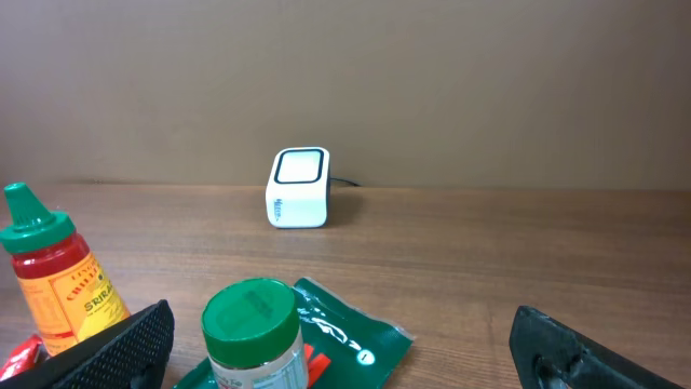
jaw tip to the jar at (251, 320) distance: 6.2in.
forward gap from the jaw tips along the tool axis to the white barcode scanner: 15.5in.
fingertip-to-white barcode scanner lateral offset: 2.6in left.
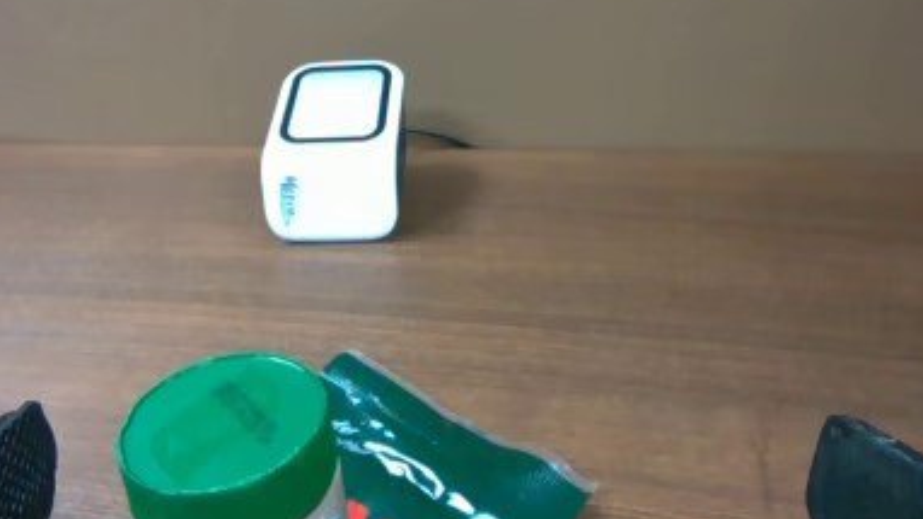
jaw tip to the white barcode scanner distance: 17.2in.
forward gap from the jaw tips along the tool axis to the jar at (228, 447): 4.1in.
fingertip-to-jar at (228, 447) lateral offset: 2.4in left.
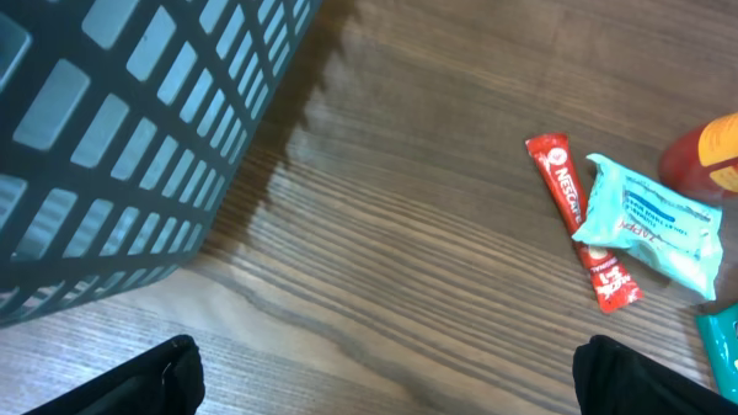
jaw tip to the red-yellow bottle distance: 12.3in.
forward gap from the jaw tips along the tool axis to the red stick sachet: 7.4in.
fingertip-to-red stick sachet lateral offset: 7.0in right.
